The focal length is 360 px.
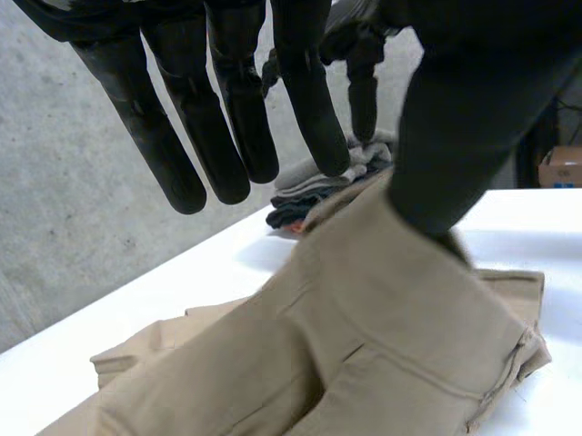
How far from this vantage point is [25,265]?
1.995 feet

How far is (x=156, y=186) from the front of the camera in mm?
766

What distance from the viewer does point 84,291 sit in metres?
0.674

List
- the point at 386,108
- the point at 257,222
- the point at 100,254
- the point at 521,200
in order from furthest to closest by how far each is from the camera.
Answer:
the point at 386,108 → the point at 257,222 → the point at 100,254 → the point at 521,200

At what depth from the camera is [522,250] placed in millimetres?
437

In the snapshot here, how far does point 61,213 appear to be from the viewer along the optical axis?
2.108 ft

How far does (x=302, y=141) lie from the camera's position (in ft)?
3.508

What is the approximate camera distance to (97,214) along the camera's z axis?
686 mm

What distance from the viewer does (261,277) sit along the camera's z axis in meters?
0.563

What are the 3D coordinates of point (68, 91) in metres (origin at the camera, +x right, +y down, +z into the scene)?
(-0.406, -0.237, 0.643)

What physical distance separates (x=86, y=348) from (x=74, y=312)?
188 mm

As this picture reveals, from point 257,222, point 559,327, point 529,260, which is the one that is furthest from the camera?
point 257,222

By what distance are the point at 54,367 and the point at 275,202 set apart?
0.433 m

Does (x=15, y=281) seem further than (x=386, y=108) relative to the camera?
No

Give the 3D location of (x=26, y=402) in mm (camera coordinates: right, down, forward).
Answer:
(-320, 220, 428)

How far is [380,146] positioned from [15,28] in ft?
2.091

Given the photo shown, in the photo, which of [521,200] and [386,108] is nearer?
[521,200]

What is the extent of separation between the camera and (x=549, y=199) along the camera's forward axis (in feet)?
1.791

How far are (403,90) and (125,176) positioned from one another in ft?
3.917

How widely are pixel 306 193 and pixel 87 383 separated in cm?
41.0

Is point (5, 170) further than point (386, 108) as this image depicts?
No

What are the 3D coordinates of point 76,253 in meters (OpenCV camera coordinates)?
(-0.402, 0.061, 0.663)
